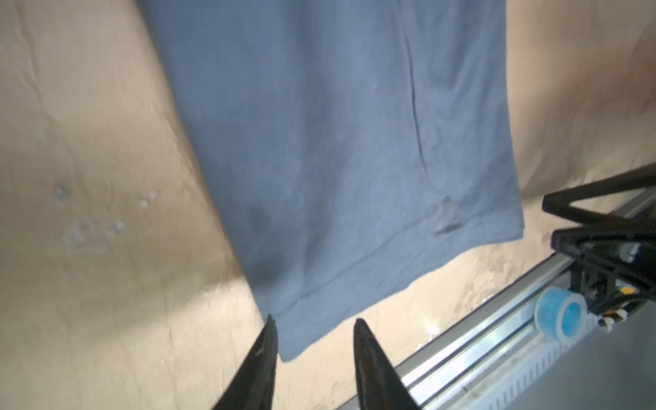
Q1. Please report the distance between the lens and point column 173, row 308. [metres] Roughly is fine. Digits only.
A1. 0.12

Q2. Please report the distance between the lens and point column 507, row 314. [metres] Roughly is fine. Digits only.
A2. 0.23

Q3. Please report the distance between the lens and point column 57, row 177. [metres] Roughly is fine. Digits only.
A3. 0.10

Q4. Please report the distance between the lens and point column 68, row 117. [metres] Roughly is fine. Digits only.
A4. 0.09

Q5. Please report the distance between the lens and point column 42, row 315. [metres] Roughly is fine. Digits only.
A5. 0.10

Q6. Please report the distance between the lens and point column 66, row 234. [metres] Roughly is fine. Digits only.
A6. 0.10

